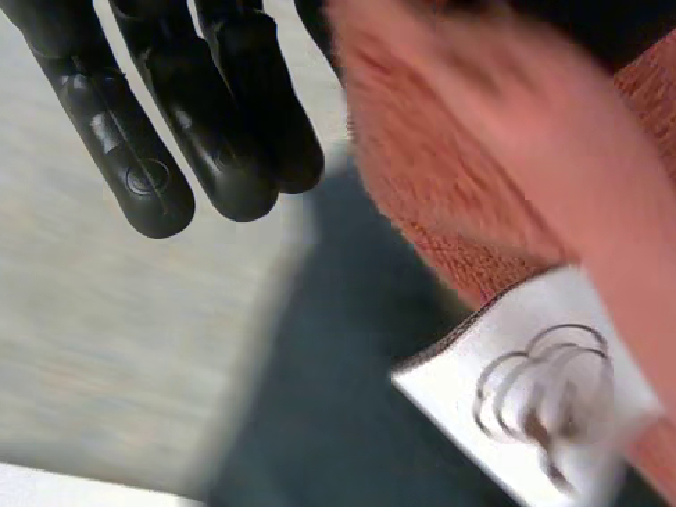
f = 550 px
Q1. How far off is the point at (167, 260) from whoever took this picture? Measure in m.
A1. 0.596 m

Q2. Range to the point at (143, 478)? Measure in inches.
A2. 24.8 in

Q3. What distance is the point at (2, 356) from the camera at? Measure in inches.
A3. 21.6 in

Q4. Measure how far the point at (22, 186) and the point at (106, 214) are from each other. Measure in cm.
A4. 8.5 cm

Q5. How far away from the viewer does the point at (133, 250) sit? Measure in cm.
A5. 58.0 cm

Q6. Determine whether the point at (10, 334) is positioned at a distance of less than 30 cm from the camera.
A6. No

